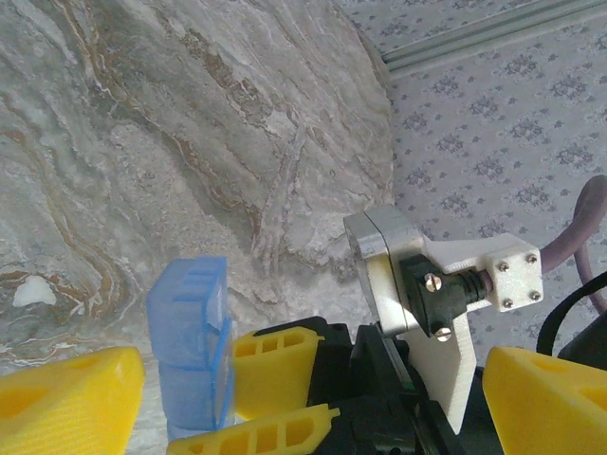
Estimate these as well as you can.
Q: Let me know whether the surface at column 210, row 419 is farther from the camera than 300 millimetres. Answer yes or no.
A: no
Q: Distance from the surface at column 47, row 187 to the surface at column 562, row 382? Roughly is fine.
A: ~264 millimetres
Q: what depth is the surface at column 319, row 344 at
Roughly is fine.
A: ~175 millimetres
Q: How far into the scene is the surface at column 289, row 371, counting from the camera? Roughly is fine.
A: ~178 millimetres
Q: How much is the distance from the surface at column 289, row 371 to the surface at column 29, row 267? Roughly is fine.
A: ~163 millimetres
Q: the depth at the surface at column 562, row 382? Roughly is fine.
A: ~70 millimetres
